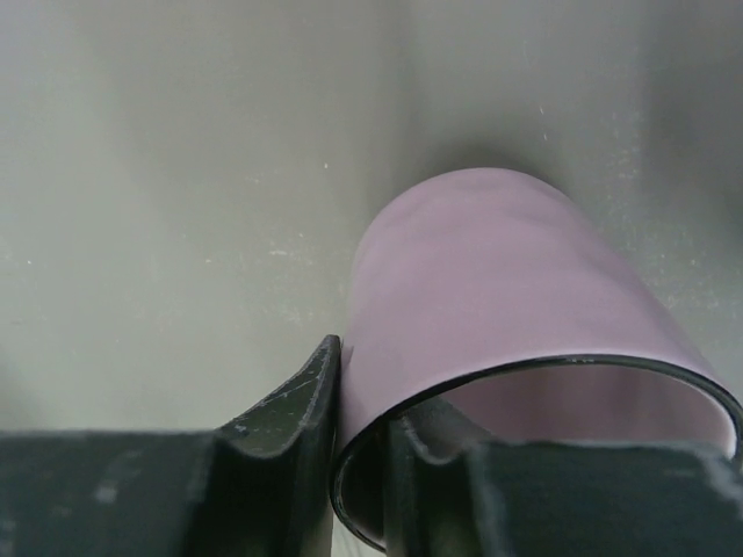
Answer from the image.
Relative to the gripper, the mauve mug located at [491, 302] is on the right.
